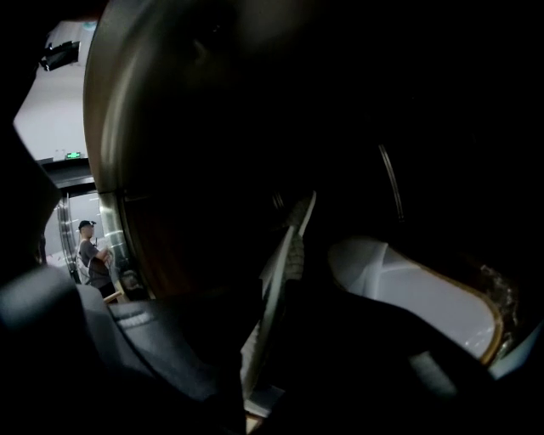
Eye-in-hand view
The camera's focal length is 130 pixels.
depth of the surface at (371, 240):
15.0 centimetres.
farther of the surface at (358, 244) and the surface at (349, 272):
The surface at (358, 244).
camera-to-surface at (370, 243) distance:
14.9 centimetres.
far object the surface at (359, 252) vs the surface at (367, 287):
The surface at (359, 252).
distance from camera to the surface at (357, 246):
16.7 centimetres.
